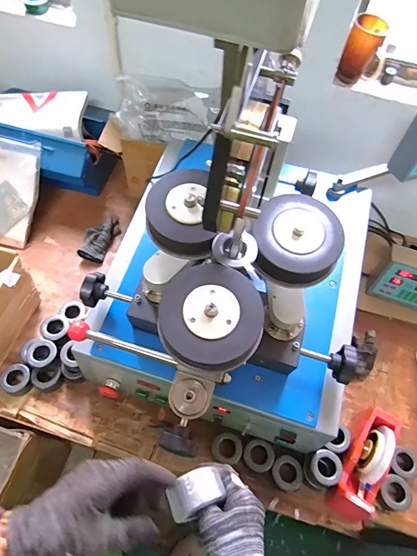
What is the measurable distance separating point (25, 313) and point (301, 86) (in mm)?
835

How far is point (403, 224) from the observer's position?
1099 mm

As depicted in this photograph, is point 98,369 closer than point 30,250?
Yes

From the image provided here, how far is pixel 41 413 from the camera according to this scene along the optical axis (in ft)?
2.543

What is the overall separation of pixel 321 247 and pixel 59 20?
932 millimetres

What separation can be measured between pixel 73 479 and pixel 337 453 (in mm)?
549

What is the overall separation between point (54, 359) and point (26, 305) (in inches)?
6.29

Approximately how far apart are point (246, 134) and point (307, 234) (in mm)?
259

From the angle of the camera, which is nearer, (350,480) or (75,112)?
(350,480)

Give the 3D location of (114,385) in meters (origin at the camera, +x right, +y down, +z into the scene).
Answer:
(-0.189, 0.215, 0.729)

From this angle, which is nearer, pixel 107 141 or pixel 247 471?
pixel 247 471

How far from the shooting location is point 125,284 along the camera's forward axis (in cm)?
72.1

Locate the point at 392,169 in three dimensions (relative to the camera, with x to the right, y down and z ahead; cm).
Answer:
(40.1, -23.7, 79.2)

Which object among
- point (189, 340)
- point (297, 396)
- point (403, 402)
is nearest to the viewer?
point (189, 340)

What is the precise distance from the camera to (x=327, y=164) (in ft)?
3.263

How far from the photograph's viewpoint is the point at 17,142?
94.3 centimetres

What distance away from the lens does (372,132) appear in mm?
914

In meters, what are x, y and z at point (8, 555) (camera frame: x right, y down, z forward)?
(-0.163, 0.226, 0.296)

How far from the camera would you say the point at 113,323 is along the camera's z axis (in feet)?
2.258

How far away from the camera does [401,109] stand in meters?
0.856

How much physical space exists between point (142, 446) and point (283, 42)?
29.27 inches

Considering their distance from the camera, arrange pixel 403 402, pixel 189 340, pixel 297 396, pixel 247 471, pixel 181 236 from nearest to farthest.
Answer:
1. pixel 189 340
2. pixel 181 236
3. pixel 297 396
4. pixel 247 471
5. pixel 403 402

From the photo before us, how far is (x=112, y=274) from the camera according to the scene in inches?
29.17
